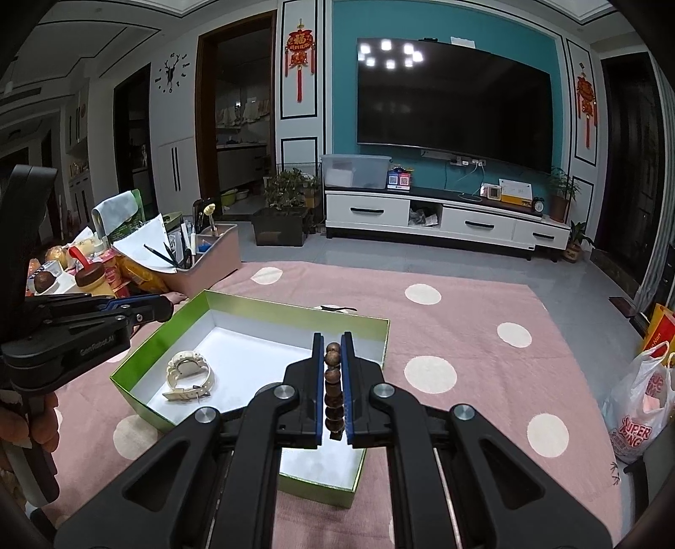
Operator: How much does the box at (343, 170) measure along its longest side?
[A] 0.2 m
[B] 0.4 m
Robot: [B] 0.4 m
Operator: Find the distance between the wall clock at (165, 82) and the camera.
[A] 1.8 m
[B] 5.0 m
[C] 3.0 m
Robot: [A] 1.8 m
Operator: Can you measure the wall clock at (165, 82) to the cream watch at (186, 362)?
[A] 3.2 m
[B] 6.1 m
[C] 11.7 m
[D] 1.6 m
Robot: [A] 3.2 m
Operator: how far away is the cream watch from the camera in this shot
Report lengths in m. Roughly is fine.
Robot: 0.3 m
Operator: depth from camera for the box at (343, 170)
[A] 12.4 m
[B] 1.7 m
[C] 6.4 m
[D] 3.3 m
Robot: [B] 1.7 m
